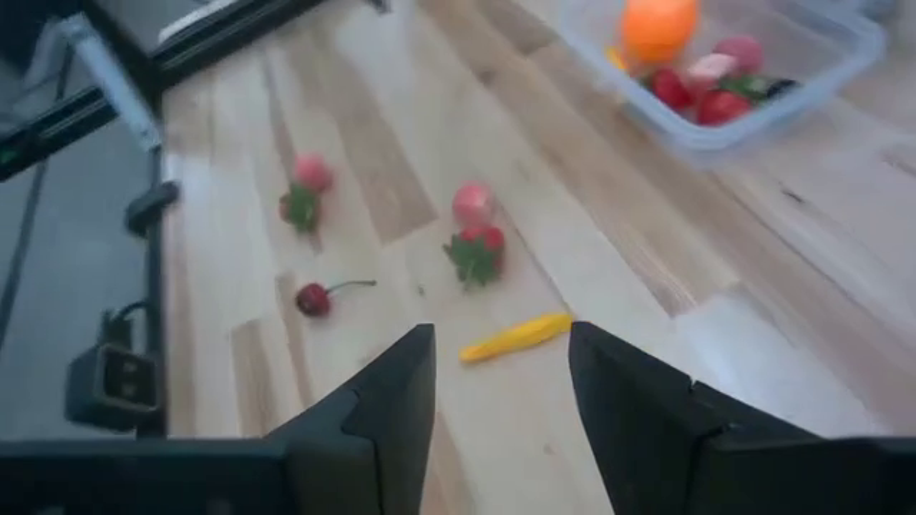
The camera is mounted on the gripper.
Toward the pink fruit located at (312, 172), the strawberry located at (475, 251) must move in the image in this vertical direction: up.
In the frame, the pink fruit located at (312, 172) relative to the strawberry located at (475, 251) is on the left.
